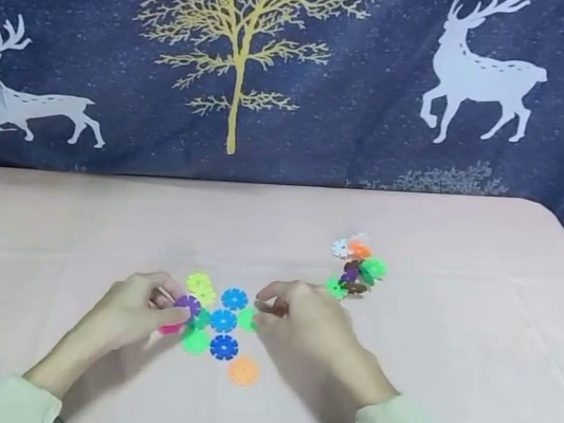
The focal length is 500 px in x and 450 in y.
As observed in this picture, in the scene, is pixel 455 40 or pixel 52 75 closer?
pixel 52 75

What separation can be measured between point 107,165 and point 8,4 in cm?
29.9

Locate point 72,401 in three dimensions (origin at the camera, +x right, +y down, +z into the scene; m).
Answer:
(-0.214, 0.216, 0.501)

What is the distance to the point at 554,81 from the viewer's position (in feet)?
2.26

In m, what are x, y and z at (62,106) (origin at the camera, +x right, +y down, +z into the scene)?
(-0.297, -0.158, 0.630)

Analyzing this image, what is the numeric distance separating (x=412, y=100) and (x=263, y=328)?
40.1cm

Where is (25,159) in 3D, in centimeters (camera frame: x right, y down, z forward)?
(-39.6, -8.8, 72.1)

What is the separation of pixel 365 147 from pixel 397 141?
0.154 ft

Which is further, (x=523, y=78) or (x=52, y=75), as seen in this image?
(x=523, y=78)

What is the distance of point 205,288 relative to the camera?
625 mm

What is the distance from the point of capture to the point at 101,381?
521mm

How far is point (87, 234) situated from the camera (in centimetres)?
67.1

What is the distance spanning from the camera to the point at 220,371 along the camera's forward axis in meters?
0.56

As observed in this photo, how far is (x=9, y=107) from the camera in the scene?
597 millimetres

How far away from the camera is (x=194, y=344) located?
22.54 inches

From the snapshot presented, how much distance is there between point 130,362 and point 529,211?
0.64 m

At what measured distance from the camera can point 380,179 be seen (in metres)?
0.81

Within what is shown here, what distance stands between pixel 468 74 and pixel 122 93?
0.46m

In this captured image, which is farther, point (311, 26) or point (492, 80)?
point (492, 80)

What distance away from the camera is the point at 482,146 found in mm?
767

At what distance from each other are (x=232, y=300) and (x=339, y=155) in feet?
0.95
